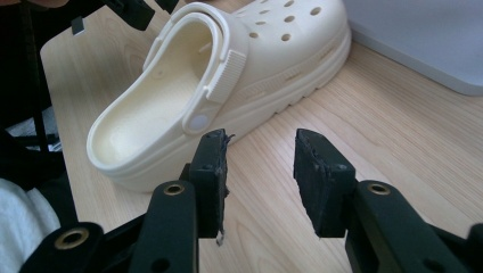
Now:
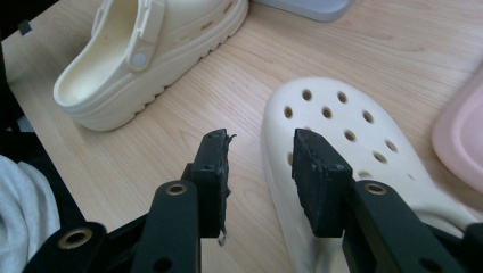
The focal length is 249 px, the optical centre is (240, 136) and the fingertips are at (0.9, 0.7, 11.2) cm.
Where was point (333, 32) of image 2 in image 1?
[478, 114]
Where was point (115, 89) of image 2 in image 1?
[161, 154]
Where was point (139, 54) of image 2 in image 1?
[200, 115]
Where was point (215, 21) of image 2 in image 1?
[306, 71]
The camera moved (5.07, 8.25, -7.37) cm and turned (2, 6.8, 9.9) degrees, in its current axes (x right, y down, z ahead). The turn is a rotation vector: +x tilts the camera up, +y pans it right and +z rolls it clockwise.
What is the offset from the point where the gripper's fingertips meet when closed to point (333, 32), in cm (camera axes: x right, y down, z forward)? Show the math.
Same point in image 1: (478, 114)
Lens distortion: small
Corrected for the turn = (478, 114) rotated by (-2, -6.8, -9.9) degrees = (421, 90)
Shift in x = 421 - 333 = 88 px
Pixels from centre = 421 - 240 = 181 px
Depth = (focal length × move right - pixels from centre × move ahead) / shift = (249 × 5.07 - 181 × (-7.37)) / 88 = (1262.43 - (-1333.97)) / 88 = 2596.4 / 88 = 29.5 cm
Right of the camera = (x - centre x) × depth / focal length = (333 - 240) × 29.5 / 249 = 11.0 cm
Down from the camera = (y - centre y) × depth / focal length = (32 - 136) × 29.5 / 249 = -12.3 cm
Offset = (right, down, depth) - fingertips = (11.0, -12.3, 29.5) - (0.9, 0.7, 11.2) = (10.1, -13.0, 18.3) cm
Between the fingers? no
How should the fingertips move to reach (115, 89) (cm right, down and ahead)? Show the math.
Same point in image 1: (161, 154)
Lens distortion: small
Corrected for the turn = (161, 154) rotated by (-2, -6.8, -9.9) degrees = (132, 180)
Shift in y = 180 - 89 = 91 px
Pixels from centre = 180 - 136 = 44 px
Depth = (focal length × move down - pixels from centre × move ahead) / shift = (249 × 8.25 - 44 × (-7.37)) / 91 = (2054.25 - (-324.28)) / 91 = 2378.53 / 91 = 26.1 cm
Right of the camera ≈ -13.3 cm
Down from the camera ≈ -5.0 cm
Offset = (right, down, depth) - fingertips = (-13.3, -5.0, 26.1) - (0.9, 0.7, 11.2) = (-14.2, -5.7, 14.9) cm
Between the fingers? no
